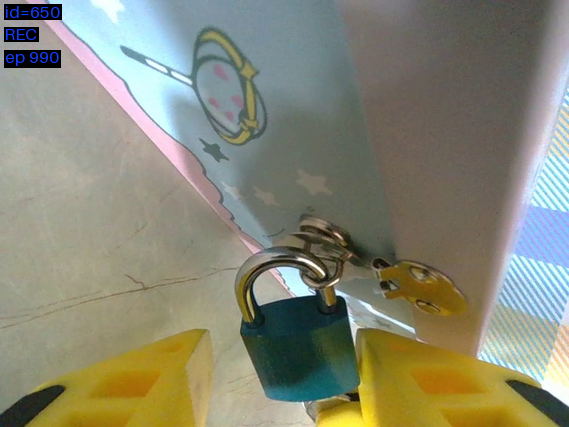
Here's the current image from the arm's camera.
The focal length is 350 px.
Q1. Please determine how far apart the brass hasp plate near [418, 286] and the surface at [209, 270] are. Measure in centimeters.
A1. 6.4 centimetres

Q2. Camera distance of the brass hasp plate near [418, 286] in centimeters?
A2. 7.1 centimetres

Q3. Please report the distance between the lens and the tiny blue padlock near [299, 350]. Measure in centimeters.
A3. 8.0 centimetres

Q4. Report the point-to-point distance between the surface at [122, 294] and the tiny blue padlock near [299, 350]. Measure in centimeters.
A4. 4.6 centimetres

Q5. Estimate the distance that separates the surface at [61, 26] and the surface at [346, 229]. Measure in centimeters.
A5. 6.4 centimetres

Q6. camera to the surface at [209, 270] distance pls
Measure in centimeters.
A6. 11.0 centimetres

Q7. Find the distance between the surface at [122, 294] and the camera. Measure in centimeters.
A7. 8.6 centimetres

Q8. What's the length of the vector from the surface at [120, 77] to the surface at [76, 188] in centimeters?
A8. 2.4 centimetres

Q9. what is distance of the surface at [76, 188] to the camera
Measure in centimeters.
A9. 7.2 centimetres

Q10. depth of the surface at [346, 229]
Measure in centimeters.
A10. 6.9 centimetres

